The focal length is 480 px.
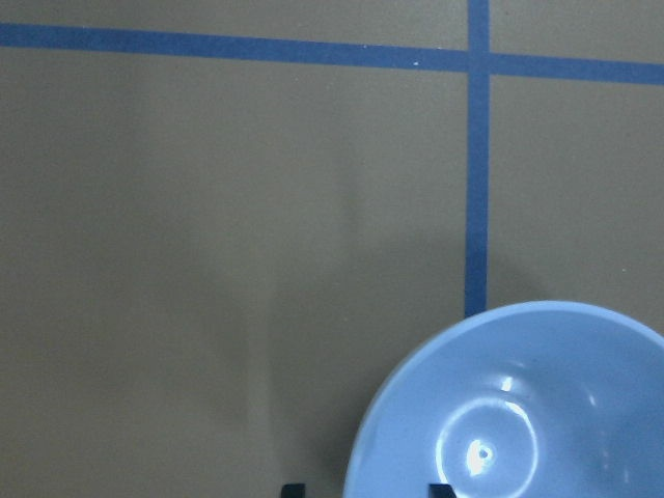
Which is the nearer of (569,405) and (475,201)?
(569,405)

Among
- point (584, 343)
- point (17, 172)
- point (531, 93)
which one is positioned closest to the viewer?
point (584, 343)

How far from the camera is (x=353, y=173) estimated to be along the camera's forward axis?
20.8cm

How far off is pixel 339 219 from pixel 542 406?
0.370 feet

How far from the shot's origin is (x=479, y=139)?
0.701 feet

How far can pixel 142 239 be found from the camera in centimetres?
19.9

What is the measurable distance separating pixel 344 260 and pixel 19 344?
137mm

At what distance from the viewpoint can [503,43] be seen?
21.7 cm

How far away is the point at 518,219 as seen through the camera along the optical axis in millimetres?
214

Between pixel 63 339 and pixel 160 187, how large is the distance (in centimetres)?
7.3

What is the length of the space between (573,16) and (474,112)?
0.067 m

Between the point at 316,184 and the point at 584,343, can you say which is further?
the point at 316,184

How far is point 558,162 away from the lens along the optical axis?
0.216m

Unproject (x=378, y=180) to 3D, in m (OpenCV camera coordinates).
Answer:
(0.020, -0.031, 0.209)

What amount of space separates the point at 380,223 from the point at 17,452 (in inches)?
6.88

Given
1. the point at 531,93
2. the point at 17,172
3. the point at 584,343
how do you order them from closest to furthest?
the point at 584,343, the point at 17,172, the point at 531,93

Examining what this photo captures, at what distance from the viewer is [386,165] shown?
209 millimetres

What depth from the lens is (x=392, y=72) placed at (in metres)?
0.212

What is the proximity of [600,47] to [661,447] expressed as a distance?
0.172m

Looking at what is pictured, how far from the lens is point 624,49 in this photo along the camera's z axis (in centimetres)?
22.2

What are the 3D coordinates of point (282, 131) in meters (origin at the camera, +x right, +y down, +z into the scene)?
(-0.021, -0.051, 0.206)

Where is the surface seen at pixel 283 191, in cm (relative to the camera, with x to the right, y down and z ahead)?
(-2.1, -2.5, 20.5)

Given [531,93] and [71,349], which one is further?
[531,93]
